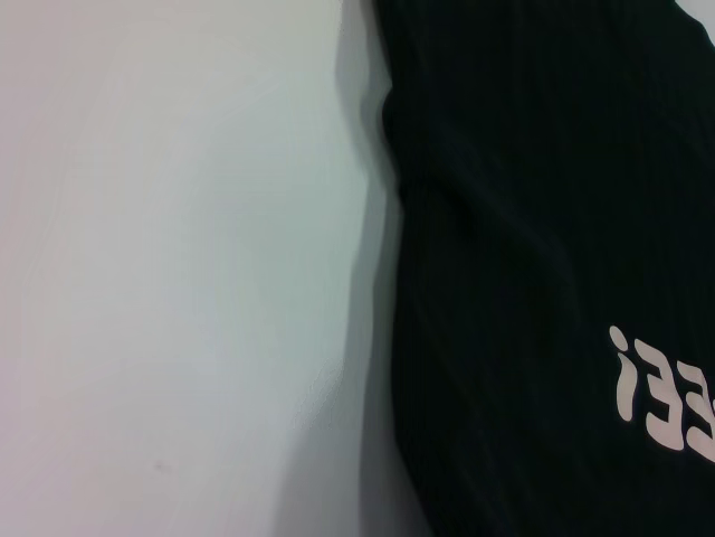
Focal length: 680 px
depth of the spot at pixel (288, 168)
(Unit: inches) Digits only.
9.3
Which is nearer to the camera, would you say: the spot at pixel (534, 85) or the spot at pixel (378, 90)?
spot at pixel (378, 90)
Pick the nearer of the spot at pixel (616, 389) and the spot at pixel (22, 446).
spot at pixel (22, 446)
How far is the spot at pixel (534, 85) to the spot at pixel (378, 90), in inches? Digits only.
4.8
What's the range from the camera to the spot at pixel (571, 429), in inches? Digits only.
10.7
Estimate how far from the lens the spot at pixel (431, 115) is. (Unit: inches) Digits only.
10.7
What is the direct line distance between the spot at pixel (288, 168) and the spot at pixel (22, 446), in inches? Digits only.
4.9
what's the real distance the spot at pixel (431, 115) to the spot at pixel (616, 389)
(Unit: inches) Digits only.
5.9
